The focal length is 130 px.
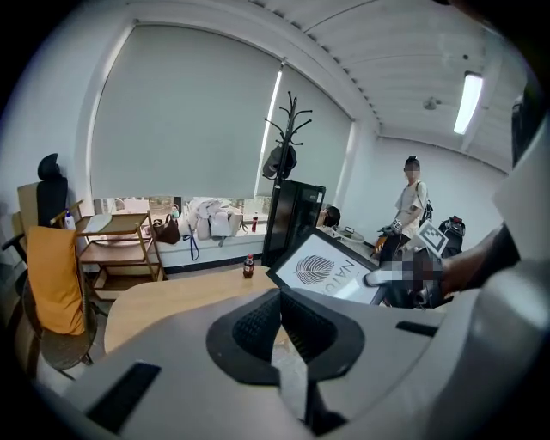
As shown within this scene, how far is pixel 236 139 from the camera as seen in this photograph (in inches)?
46.03

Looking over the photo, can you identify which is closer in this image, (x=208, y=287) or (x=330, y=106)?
(x=208, y=287)

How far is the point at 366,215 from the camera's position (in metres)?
2.783

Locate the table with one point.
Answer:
(171, 297)

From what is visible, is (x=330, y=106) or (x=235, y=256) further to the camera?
(x=330, y=106)

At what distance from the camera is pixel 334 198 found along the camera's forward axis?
98.36 inches

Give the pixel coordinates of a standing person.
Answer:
(411, 201)

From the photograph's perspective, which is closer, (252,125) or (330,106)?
(252,125)

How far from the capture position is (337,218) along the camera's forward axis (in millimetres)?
2241

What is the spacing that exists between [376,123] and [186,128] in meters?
3.505

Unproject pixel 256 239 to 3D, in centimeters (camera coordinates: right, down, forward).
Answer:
(-24.4, 21.9, 151.3)

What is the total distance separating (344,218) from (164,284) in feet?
9.565

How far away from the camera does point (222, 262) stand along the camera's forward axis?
136.4cm

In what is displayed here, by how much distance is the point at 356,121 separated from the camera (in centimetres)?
194.8

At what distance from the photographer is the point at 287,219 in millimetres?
1201

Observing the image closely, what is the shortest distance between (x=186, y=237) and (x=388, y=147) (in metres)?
4.097

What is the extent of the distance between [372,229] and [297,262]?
3.311 metres

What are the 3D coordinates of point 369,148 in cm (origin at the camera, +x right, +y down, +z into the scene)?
(200.4, -159.0, 226.3)

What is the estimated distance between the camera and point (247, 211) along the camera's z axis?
5.623ft
